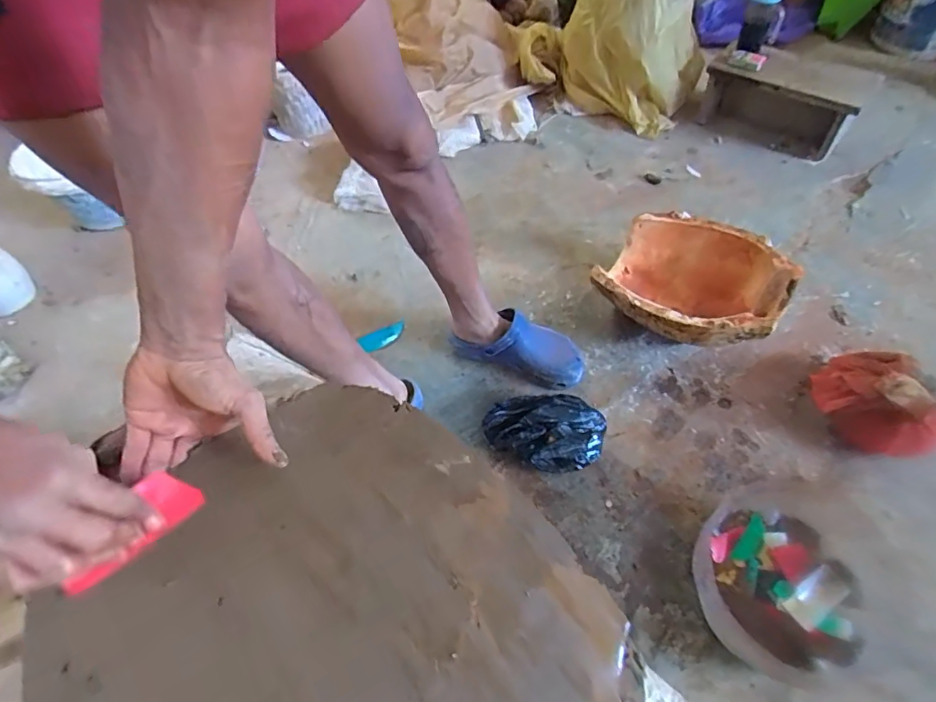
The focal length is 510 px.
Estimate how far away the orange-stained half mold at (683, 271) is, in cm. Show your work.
Endpoints: (591, 275), (802, 275)
Actual span ≈ 41.6 cm
Span in pixels = 802 - 591 = 211 px
Distance from the camera = focal length · actual span / span in pixels = 510 · 41.6 / 211 = 100.5 cm
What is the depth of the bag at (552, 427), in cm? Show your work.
Endpoints: (482, 429), (607, 429)
Actual span ≈ 21.6 cm
Span in pixels = 607 - 482 = 125 px
Distance from the camera = focal length · actual span / span in pixels = 510 · 21.6 / 125 = 88.1 cm
